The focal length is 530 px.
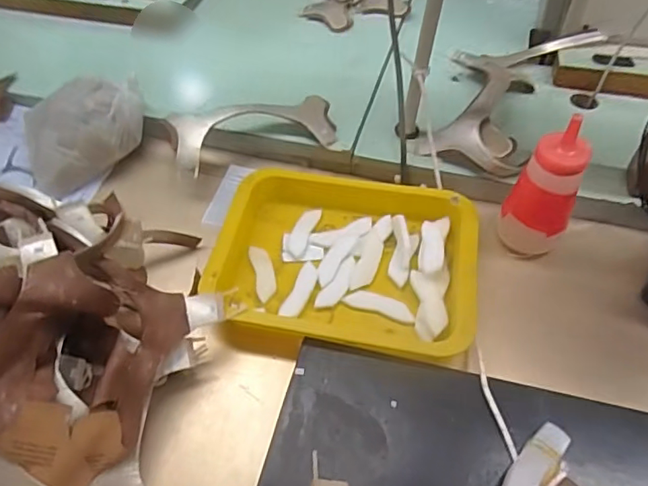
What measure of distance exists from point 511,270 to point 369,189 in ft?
0.563

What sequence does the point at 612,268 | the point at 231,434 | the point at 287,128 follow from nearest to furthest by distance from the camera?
the point at 231,434 → the point at 612,268 → the point at 287,128

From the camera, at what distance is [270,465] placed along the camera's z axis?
1.371 feet

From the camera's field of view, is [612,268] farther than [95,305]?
Yes

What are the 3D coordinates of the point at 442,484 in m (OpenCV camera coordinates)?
(0.090, 0.184, 0.411)

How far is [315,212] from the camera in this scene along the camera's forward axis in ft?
1.962

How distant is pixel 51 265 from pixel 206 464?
0.210 metres

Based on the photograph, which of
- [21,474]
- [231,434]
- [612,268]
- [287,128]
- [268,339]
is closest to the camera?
[21,474]

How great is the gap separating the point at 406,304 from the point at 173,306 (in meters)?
0.224

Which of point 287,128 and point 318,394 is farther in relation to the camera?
point 287,128

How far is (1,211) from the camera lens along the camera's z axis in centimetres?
48.4

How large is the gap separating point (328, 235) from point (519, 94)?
33.2 centimetres

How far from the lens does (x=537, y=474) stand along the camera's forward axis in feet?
1.306

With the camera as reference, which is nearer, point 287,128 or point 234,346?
point 234,346

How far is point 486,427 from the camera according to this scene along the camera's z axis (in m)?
0.435

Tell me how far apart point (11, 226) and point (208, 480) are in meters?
0.279

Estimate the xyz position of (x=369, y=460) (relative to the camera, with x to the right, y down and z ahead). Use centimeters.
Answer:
(3.5, 17.1, 42.1)

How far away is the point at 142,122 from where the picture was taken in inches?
25.84

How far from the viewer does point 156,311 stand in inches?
17.71

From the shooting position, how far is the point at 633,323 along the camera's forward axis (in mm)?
532

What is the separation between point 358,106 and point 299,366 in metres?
0.354

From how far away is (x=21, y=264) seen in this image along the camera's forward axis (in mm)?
424

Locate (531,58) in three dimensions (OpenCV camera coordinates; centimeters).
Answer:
(28.0, -25.0, 74.0)
